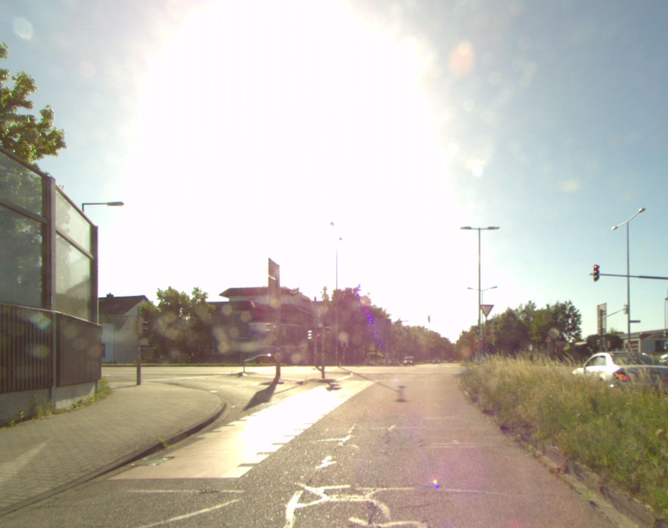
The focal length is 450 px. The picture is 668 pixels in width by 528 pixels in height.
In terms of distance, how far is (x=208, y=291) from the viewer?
6529 cm

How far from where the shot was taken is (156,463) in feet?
23.5

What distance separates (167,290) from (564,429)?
60947 millimetres

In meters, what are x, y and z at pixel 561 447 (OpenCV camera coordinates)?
(3.06, 2.40, 5.39)

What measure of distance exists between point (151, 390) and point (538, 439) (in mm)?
16675

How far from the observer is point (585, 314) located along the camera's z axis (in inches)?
2800

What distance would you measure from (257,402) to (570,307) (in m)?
70.7

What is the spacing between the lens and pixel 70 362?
1204 centimetres

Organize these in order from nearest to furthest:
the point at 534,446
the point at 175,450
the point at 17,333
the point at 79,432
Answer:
the point at 534,446 < the point at 175,450 < the point at 79,432 < the point at 17,333

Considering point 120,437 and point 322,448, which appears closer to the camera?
point 322,448

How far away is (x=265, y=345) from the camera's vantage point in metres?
65.4

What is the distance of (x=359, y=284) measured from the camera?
241ft

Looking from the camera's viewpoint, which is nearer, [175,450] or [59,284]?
[175,450]

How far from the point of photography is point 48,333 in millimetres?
10875

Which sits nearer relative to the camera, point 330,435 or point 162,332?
point 330,435

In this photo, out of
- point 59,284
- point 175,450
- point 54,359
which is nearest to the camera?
point 175,450

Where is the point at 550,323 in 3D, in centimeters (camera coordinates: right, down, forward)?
(3655, 957, 7148)

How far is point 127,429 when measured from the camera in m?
9.52

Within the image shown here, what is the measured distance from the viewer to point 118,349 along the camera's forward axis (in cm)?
6544

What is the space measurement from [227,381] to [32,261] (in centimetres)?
1418

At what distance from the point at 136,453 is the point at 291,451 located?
2527 millimetres

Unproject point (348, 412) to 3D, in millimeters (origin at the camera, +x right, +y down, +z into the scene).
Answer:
(426, 4022, 11898)

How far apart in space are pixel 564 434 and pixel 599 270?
66.5 feet
